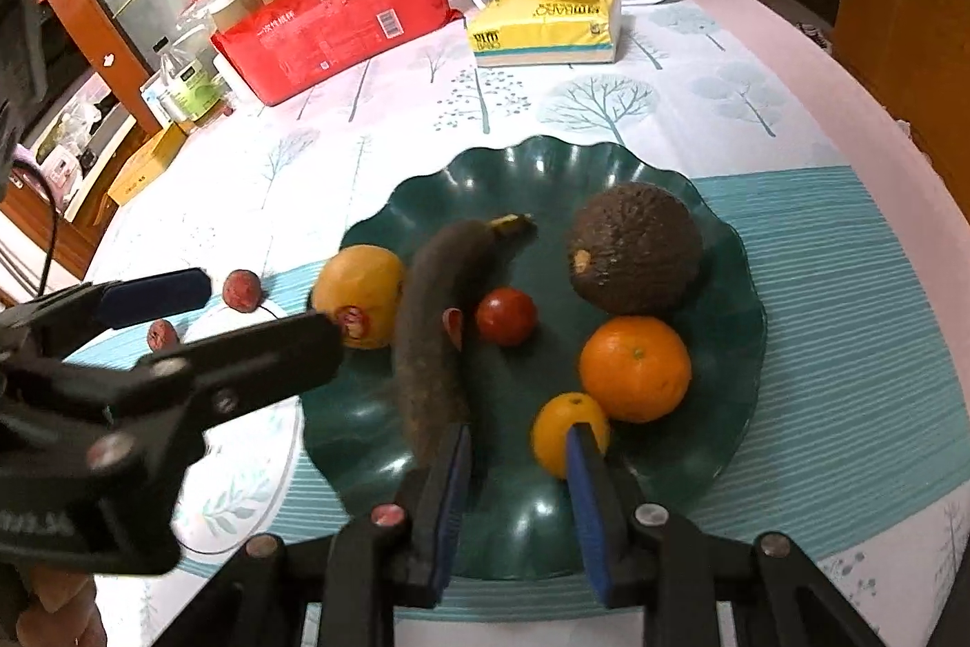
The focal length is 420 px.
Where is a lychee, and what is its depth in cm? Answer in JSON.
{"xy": [242, 290], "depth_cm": 25.4}
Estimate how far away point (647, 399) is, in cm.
15.3
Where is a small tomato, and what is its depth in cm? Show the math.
Position in the image: (505, 316)
Edge pixels: (477, 306), (535, 328)
Span in the image = √((535 − 477)² + (328 − 306)²) = 62 px
Physical span ≈ 2.8 cm
Distance from the camera = focal length × physical span ÷ span in the image = 420 × 2.8 ÷ 62 = 19.0 cm
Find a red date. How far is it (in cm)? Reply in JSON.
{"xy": [162, 333], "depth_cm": 26.3}
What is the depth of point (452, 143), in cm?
30.2
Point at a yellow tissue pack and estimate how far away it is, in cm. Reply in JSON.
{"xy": [547, 26], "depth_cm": 29.5}
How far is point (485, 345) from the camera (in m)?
0.20
